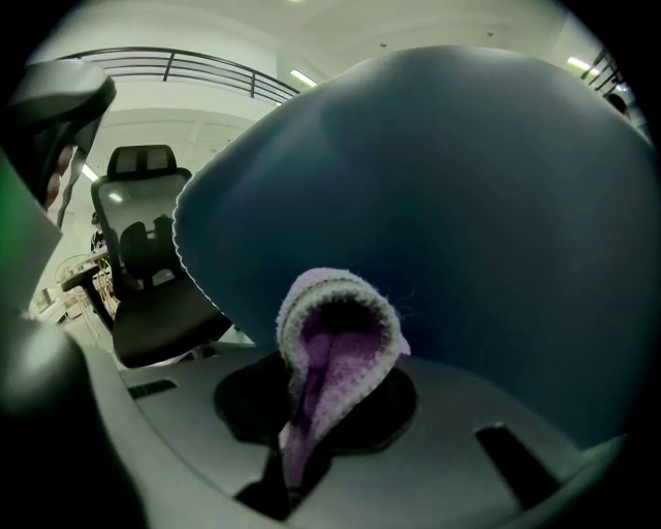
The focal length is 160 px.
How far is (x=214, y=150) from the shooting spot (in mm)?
2634

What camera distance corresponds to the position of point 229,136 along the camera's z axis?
7.701 feet

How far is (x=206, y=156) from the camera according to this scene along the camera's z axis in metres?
2.755

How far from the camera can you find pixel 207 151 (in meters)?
2.549

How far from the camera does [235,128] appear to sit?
2143 millimetres
